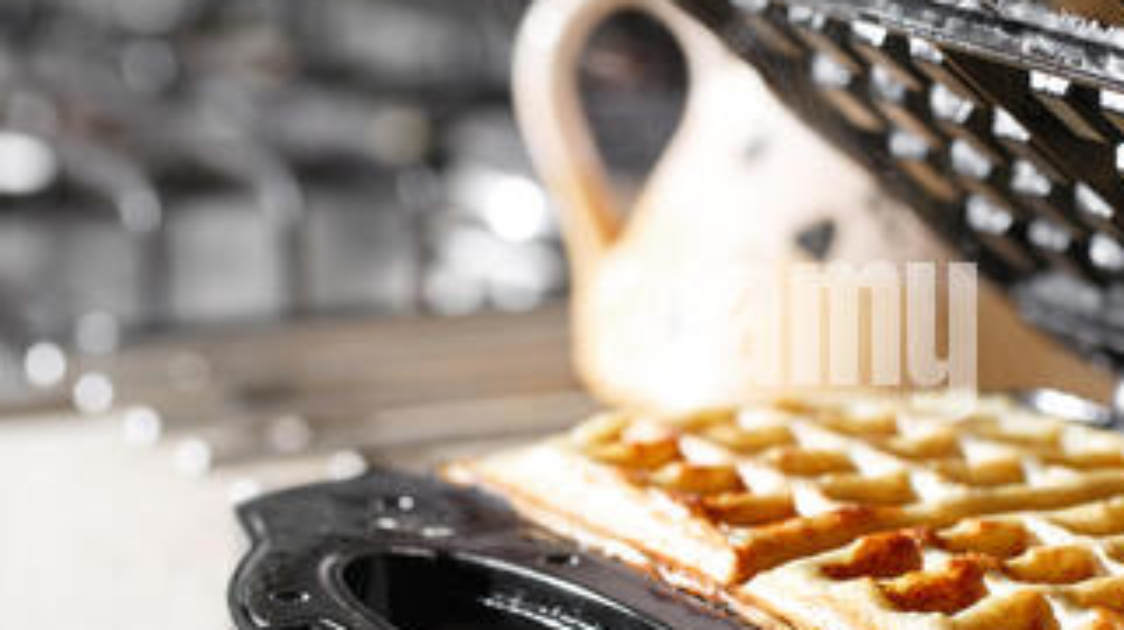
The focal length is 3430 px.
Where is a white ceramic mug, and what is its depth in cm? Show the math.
Position in the image: (740, 239)
Opposite edges: (516, 78), (1097, 393)
Apparent size = sqrt((1097 - 516)**2 + (393 - 78)**2) = 661 px
Actual size ~ 14.3 cm
Depth = focal length * actual size / apparent size = 3430 * 14.3 / 661 = 74.2 cm
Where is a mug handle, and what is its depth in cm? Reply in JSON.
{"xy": [562, 92], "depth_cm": 76.9}
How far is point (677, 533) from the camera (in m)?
0.59
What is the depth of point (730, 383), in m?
0.74
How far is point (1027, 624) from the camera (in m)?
0.55
